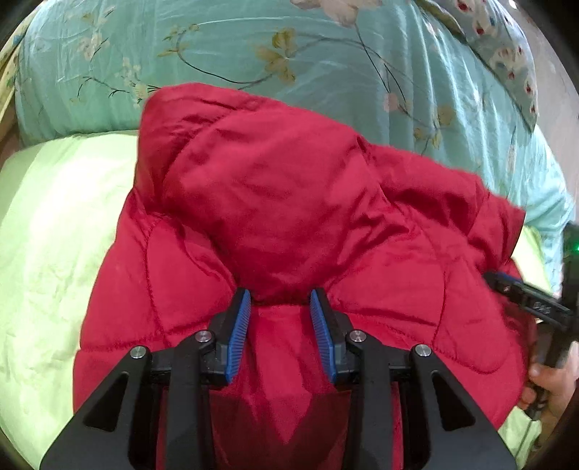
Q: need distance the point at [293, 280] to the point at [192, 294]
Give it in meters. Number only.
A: 0.054
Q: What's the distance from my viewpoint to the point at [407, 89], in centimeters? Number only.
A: 20.9
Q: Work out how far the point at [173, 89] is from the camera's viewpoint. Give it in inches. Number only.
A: 4.3
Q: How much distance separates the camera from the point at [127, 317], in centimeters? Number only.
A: 9.0
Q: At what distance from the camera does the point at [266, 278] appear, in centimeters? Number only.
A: 11.8
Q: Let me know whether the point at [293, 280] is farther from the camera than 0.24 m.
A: No.
